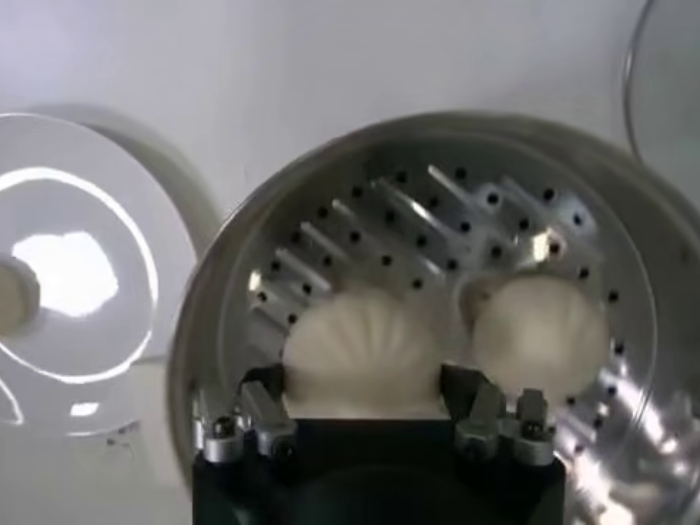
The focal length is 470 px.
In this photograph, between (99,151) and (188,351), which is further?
(99,151)

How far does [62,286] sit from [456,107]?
0.419 meters

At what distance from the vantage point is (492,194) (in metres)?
0.285

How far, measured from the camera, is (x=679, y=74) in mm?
396

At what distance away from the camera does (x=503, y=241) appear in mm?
291

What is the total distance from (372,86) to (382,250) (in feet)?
0.607

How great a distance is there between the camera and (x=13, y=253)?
17.98 inches

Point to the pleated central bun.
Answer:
[362, 345]

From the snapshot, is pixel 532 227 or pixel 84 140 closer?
pixel 532 227

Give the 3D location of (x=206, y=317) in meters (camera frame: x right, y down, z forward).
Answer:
(-0.087, 0.033, 0.278)

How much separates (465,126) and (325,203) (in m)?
0.106

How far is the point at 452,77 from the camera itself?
40.5 centimetres

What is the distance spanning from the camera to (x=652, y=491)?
0.887 ft

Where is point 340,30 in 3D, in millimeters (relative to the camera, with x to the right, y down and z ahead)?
(-9, -199, 400)

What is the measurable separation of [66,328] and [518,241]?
0.444 metres

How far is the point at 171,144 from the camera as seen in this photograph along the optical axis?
426 millimetres

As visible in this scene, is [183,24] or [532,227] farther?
[183,24]

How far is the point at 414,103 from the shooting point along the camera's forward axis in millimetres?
412
